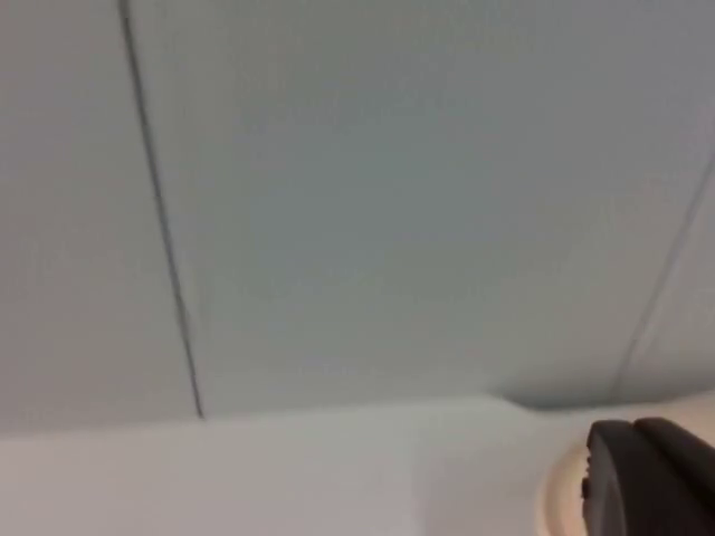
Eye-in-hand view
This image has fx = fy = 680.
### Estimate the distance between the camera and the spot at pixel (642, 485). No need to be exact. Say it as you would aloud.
four inches

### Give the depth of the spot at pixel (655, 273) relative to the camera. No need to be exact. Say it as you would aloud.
twenty-one inches

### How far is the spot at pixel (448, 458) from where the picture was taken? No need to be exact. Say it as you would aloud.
twenty-two inches

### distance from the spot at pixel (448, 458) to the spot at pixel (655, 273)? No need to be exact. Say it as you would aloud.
nine inches

